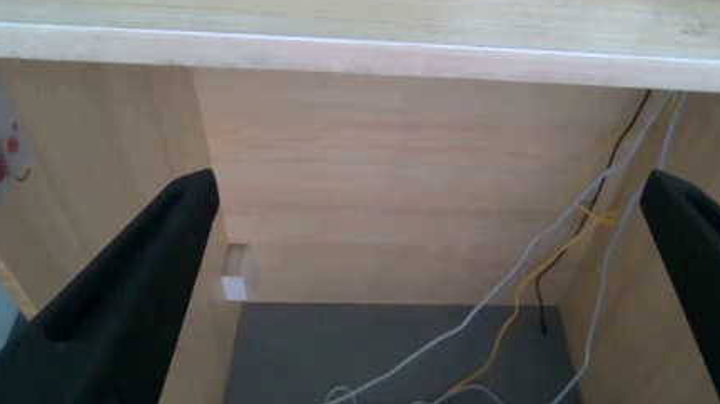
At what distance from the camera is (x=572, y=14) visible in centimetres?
28.5

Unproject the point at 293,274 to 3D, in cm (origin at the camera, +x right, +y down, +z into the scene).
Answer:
(-13.7, 15.4, 115.9)

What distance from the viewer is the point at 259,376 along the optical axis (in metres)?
1.121

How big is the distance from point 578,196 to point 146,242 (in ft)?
3.259

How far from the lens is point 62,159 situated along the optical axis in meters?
0.476

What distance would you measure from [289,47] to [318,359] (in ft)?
3.232

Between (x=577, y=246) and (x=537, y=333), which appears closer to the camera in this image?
(x=577, y=246)

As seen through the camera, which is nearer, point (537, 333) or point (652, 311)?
point (652, 311)

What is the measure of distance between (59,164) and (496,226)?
78.7cm

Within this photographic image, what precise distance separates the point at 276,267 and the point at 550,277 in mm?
582

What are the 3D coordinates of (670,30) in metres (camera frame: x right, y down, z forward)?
(0.164, -0.090, 0.278)

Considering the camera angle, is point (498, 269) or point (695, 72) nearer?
point (695, 72)

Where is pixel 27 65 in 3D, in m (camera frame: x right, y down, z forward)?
(-0.245, -0.101, 0.421)

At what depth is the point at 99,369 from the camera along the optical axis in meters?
0.080

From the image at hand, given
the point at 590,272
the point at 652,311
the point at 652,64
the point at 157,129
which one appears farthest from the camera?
the point at 590,272

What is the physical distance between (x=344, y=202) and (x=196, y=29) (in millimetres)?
765

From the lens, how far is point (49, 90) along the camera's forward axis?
0.450 meters

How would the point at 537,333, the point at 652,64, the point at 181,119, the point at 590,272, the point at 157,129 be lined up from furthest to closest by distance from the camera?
1. the point at 537,333
2. the point at 590,272
3. the point at 181,119
4. the point at 157,129
5. the point at 652,64

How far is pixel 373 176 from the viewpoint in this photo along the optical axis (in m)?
0.959

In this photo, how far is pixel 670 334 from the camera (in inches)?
31.70

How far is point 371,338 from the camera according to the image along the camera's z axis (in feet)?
3.859

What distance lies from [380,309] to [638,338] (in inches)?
21.04

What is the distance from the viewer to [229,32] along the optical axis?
0.247 metres
